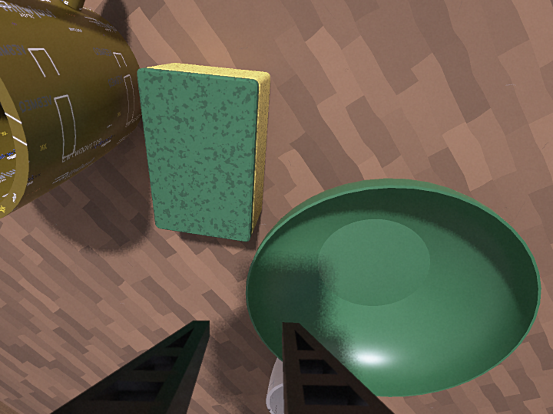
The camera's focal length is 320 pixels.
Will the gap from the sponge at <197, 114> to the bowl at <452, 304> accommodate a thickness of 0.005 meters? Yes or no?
Yes
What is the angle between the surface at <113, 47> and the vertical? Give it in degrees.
6
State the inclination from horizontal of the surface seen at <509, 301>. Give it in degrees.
64
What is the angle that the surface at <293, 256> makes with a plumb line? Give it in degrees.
60
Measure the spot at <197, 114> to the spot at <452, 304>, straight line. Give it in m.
0.208
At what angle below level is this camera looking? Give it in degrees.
61
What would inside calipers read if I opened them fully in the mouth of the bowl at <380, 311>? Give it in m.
0.162
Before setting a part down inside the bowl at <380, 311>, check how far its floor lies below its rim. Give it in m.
0.044
